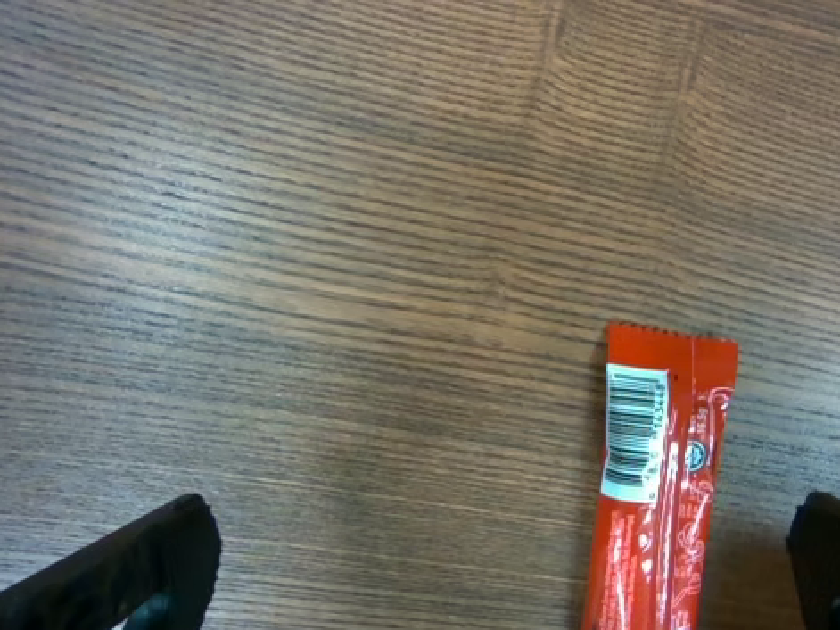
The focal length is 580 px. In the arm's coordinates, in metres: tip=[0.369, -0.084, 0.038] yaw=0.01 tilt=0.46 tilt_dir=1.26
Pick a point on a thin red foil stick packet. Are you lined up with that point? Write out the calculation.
Thin red foil stick packet: pixel (658, 491)
Where the gripper would land: (474, 453)
Gap right in the image ≈ 0.045 m
Gap up in the image ≈ -0.008 m
Image right, in the arm's axes = (cos(yaw), sin(yaw)) = (cos(0.01), sin(0.01)) = (1.000, 0.010)
Image up, in the arm's axes = (-sin(yaw), cos(yaw)) = (-0.010, 1.000)
Move = gap right × image right + gap up × image up = 0.045 × (1.000, 0.010) + (-0.008) × (-0.010, 1.000) = (0.045, -0.008) m
New position = tip + move = (0.369, -0.084) + (0.045, -0.008) = (0.414, -0.092) m
Length of the move = √(0.045² + (-0.008)²) = 0.046 m
Lined up (within 0.02 m)? 0.046 ≥ 0.02, so no
